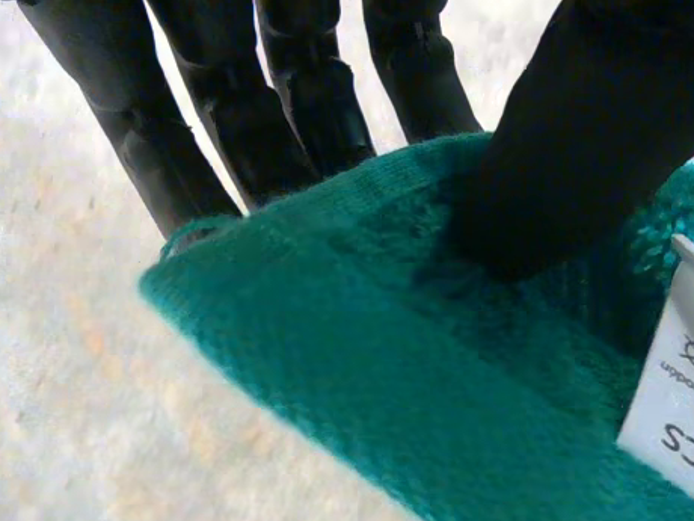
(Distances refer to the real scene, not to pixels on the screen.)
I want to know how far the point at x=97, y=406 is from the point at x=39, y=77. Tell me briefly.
Around 40.7 centimetres.

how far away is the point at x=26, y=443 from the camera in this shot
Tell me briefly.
66.8 centimetres or so.

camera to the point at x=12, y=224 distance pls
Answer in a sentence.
The depth is 72.1 centimetres.

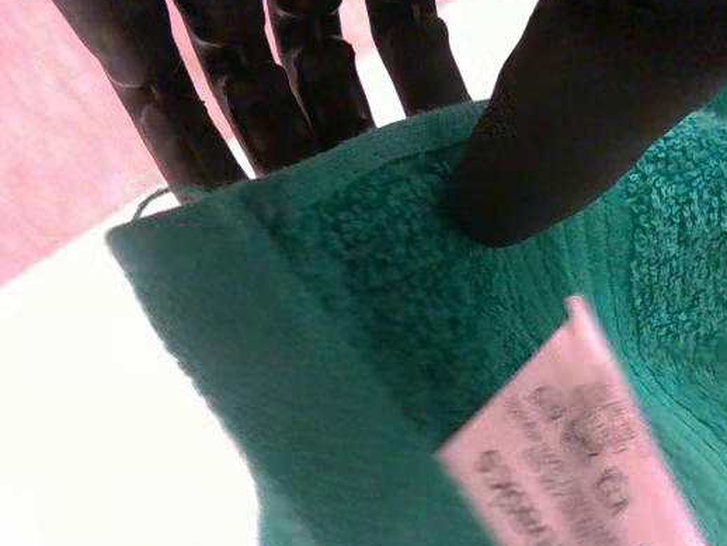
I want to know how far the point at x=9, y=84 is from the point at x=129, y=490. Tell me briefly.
Around 45.6 centimetres.

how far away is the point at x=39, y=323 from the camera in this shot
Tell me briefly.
54.9 centimetres or so.

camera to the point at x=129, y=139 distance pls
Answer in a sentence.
The depth is 66.5 centimetres.

